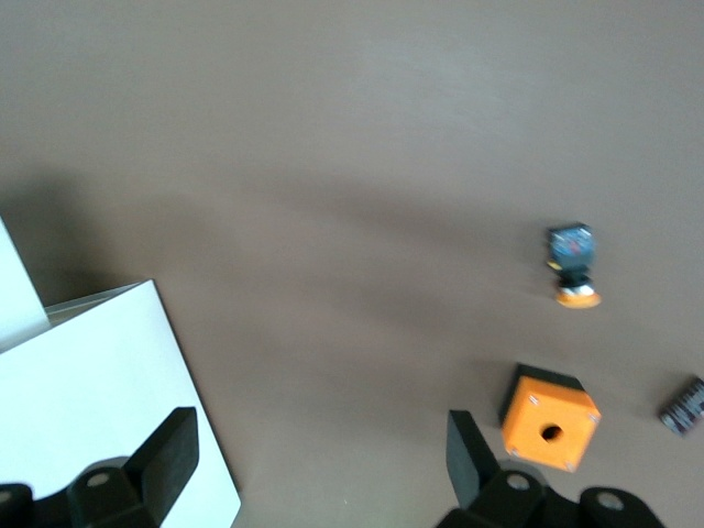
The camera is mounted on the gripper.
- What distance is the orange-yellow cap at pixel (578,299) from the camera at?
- Measured from the camera, the orange-yellow cap at pixel (578,299) is 16.8 inches away.
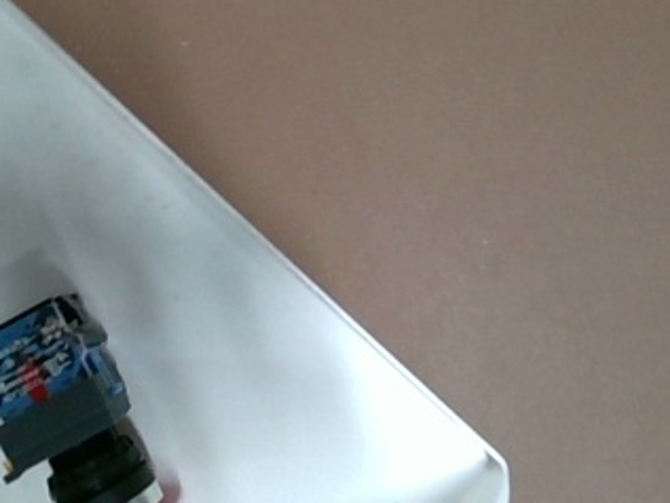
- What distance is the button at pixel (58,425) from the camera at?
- Measured from the camera, the button at pixel (58,425) is 8.6 inches away.
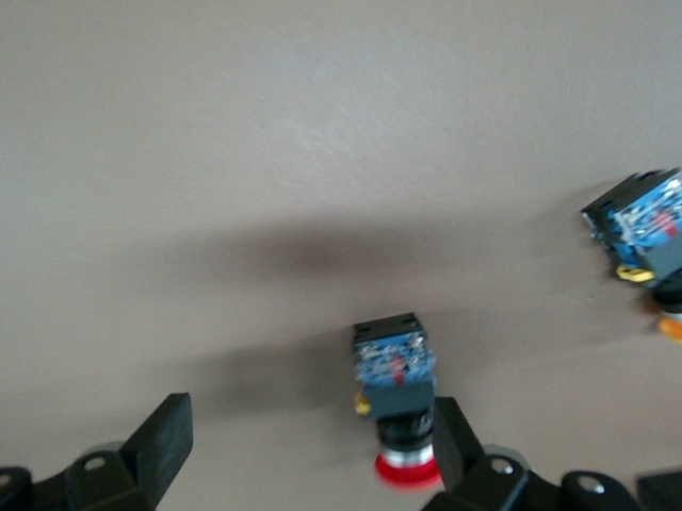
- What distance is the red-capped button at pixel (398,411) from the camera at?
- Measured from the camera, the red-capped button at pixel (398,411) is 7.9 inches away.
